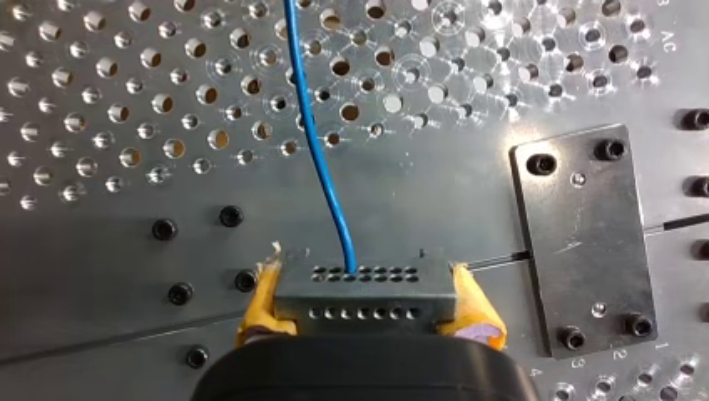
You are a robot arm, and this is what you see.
1. How far does the camera sit from the surface at (171, 271)?
1: 11.2cm
2: 23.2cm
3: 5.4cm
2
2. The surface at (66, 253) — depth?
1: 23.1cm
2: 16.3cm
1
3. What depth does the camera see the surface at (44, 214) at?
1: 22.8cm
2: 50.2cm
3: 10.4cm
1
